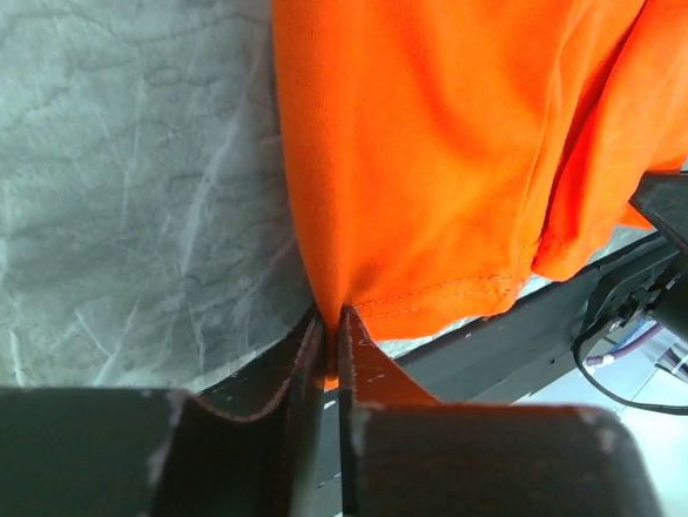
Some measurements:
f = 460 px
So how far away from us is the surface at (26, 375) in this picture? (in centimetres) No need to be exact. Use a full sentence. Looking through the camera, the surface at (26, 375) is about 11 centimetres away.
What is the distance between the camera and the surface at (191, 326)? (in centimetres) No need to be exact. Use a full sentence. Measured from the camera, the surface at (191, 326) is 13 centimetres away.
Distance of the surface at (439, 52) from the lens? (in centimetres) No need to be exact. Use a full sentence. The surface at (439, 52) has a depth from the camera of 11 centimetres.
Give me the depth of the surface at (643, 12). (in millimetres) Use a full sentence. From the viewpoint of this photo, the surface at (643, 12) is 151 millimetres away.
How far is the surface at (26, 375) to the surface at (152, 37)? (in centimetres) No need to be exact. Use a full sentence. In the real scene, the surface at (26, 375) and the surface at (152, 37) are separated by 8 centimetres, point to point.
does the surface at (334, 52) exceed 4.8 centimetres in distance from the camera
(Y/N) Y
